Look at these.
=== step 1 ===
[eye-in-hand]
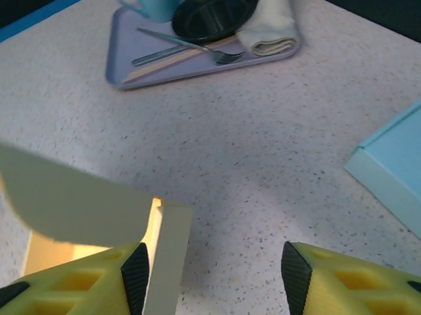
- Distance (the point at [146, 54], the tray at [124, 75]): 2.2 inches
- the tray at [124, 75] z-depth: 16.1 inches
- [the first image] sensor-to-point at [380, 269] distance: 2.6 inches
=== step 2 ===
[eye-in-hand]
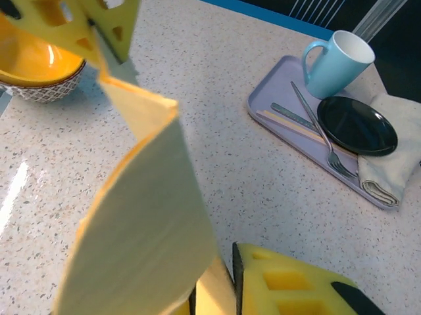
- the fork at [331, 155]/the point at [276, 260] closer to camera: the point at [276, 260]
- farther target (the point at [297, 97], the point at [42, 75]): the point at [297, 97]
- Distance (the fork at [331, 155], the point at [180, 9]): 16.3 inches
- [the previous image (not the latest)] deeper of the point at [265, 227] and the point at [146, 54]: the point at [146, 54]
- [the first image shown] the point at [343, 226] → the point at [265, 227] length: 3.1 inches
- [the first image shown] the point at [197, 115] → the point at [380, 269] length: 12.2 inches
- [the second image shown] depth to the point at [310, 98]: 19.7 inches
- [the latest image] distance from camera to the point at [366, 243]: 14.8 inches
